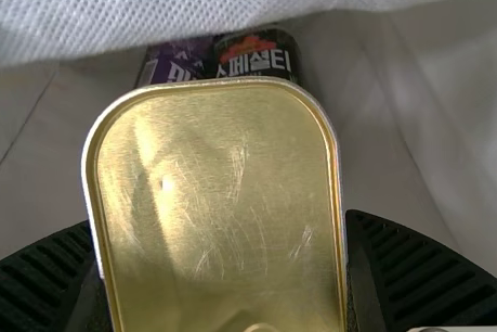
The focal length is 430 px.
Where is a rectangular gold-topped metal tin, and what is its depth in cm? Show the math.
Pixel: (213, 193)
Endpoints: (104, 279), (346, 260)
Size in pixels = sqrt((346 - 104)^2 + (279 - 260)^2) = 243 px
True size: about 5.3 cm
Depth = focal length * true size / size in pixels = 430 * 5.3 / 243 = 9.4 cm
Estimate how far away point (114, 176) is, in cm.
9.0
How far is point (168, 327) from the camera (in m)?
0.094
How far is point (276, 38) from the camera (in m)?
0.277
